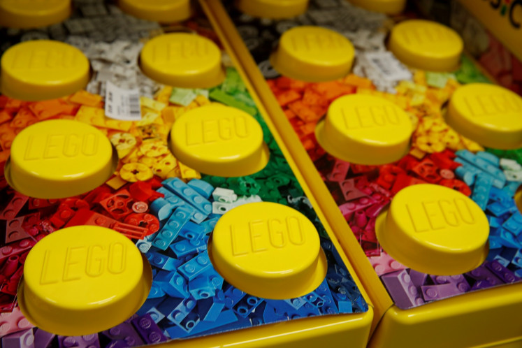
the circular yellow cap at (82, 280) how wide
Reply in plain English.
The real-world width of the circular yellow cap at (82, 280) is close to 6.3 centimeters.
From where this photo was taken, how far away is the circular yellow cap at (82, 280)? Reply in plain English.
The camera sees the circular yellow cap at (82, 280) at a depth of 39.6 centimeters.
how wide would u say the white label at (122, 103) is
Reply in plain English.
For the white label at (122, 103), the width is 2.3 centimeters.
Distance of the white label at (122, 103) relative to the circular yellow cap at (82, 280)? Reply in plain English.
Going straight from the circular yellow cap at (82, 280) to the white label at (122, 103) covers 14.5 centimeters.
